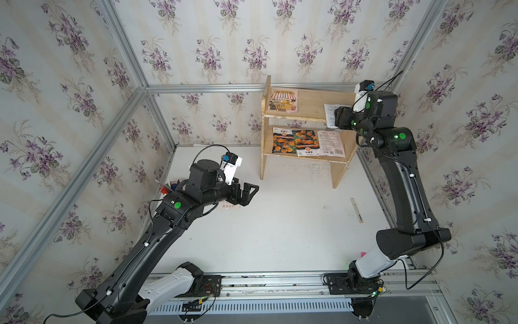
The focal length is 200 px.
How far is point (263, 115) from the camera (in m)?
0.744
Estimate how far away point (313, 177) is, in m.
1.083
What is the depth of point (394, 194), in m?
0.466
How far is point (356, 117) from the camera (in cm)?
58.1
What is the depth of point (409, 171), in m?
0.437
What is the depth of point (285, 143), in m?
0.929
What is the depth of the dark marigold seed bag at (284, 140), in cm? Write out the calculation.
True size ≈ 11.4 cm
Edges: (272, 140), (295, 140)
Size in the image = 295 − 272 = 23 px
Depth = focal length × true size / size in the image = 200 × 11.4 / 23 = 99.1 cm
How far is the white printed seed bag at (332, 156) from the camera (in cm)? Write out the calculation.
True size ≈ 11.2 cm
Edges: (320, 155), (345, 157)
Size in the image = √((345 − 320)² + (157 − 155)²) = 25 px
Depth = focal length × true size / size in the image = 200 × 11.2 / 25 = 89.6 cm
